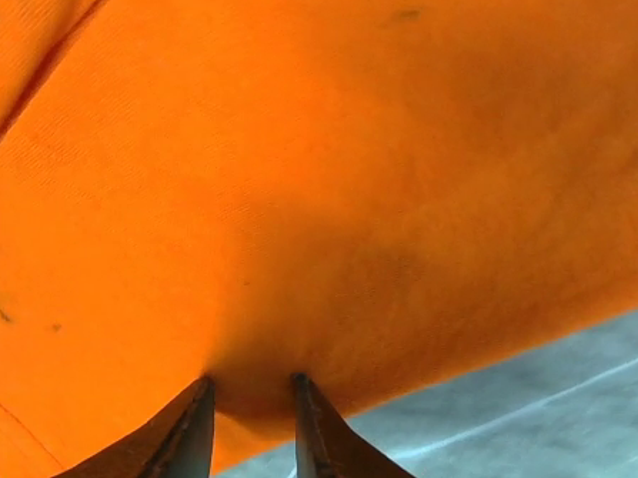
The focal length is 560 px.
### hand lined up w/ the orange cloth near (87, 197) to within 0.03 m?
No.

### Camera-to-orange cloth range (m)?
0.118

